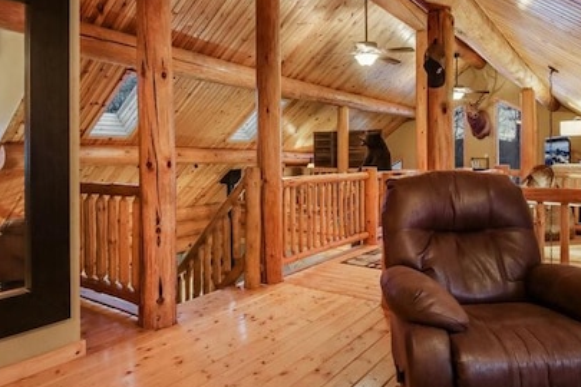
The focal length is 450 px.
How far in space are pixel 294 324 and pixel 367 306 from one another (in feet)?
2.07

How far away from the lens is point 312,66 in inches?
291

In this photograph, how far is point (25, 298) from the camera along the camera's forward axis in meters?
2.36

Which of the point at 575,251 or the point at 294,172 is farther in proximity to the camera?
the point at 294,172

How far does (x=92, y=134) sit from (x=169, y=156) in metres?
3.59

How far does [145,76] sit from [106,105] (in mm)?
3029

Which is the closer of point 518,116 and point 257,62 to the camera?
point 257,62

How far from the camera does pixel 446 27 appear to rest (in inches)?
158

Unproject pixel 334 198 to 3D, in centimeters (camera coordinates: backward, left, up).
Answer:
(-492, -50, -5)

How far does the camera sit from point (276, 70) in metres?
3.67

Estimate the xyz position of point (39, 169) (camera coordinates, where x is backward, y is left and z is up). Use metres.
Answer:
(-2.36, 1.27, 0.13)

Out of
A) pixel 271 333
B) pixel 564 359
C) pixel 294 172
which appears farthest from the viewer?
pixel 294 172

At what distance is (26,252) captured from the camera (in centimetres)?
241

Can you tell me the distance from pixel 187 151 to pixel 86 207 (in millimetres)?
3814

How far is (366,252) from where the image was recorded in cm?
503

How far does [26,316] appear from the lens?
93.0 inches

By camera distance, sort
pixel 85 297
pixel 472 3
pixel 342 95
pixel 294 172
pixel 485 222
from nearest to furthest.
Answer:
pixel 485 222
pixel 85 297
pixel 472 3
pixel 342 95
pixel 294 172

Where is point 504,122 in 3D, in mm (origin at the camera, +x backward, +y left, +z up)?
(-10199, -5072, 1690)

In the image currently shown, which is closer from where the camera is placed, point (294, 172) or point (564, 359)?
point (564, 359)

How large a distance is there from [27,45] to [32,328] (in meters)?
1.42

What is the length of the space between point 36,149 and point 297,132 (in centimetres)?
740

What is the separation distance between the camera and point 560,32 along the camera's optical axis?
313 cm

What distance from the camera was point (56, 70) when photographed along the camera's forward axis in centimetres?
237
